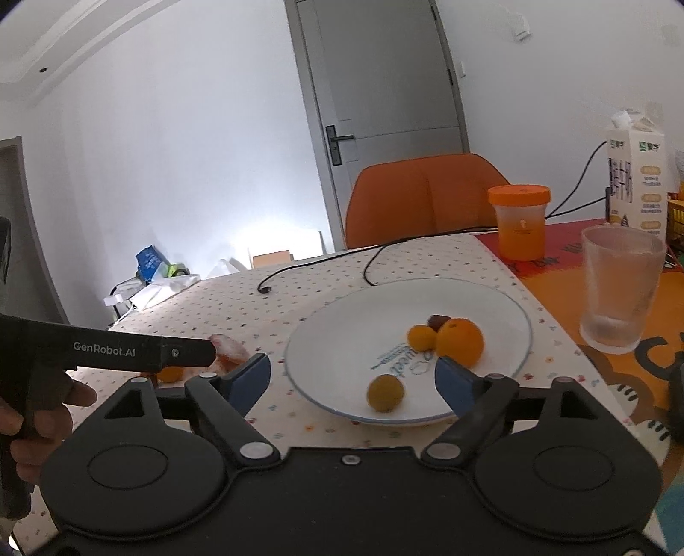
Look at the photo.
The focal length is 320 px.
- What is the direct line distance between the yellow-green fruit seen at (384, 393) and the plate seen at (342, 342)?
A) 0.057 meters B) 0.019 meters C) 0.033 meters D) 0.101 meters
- D
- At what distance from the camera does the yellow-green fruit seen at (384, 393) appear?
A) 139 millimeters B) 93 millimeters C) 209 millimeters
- C
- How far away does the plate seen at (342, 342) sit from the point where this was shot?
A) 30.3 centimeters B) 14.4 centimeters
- A
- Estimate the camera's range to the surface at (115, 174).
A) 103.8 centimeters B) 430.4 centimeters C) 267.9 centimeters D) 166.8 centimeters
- D
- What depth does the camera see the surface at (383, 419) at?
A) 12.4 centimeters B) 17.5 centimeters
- B
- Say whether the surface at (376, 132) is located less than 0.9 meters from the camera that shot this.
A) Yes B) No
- B
